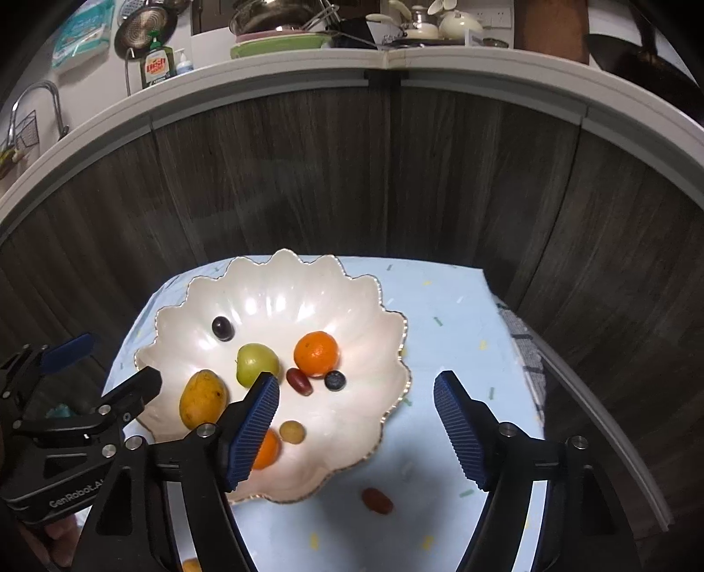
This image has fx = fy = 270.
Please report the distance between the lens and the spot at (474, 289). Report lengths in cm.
35.5 cm
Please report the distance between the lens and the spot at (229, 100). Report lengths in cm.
30.7 cm
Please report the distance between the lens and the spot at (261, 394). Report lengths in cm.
9.3 cm
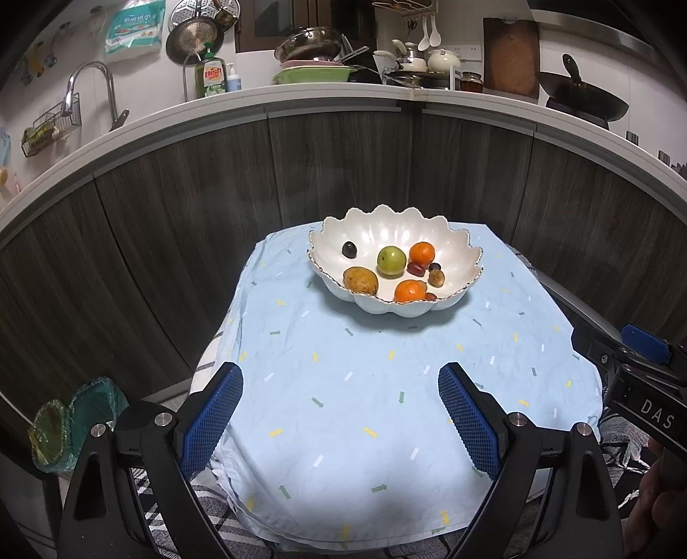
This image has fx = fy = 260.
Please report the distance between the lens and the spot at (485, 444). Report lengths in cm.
6.4 cm
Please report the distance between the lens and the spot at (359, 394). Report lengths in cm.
28.1 cm
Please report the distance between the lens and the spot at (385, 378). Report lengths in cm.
29.5 cm
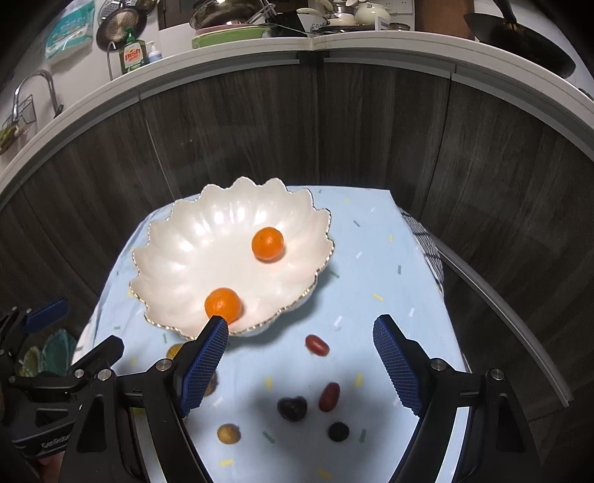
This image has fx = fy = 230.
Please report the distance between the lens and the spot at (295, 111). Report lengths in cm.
52.6 cm
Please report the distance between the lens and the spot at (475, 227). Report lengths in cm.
31.4 cm
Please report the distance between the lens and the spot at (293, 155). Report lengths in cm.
62.0 cm
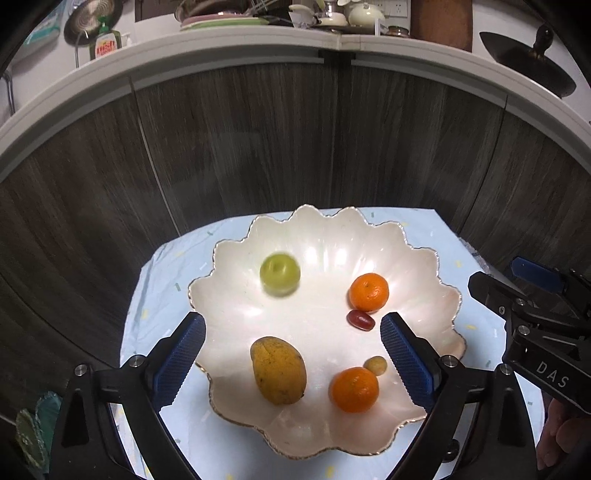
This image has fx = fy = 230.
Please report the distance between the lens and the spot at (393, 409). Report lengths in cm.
15.6 cm
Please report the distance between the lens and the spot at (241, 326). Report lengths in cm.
24.0 cm
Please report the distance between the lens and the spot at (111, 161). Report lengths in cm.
24.3 cm
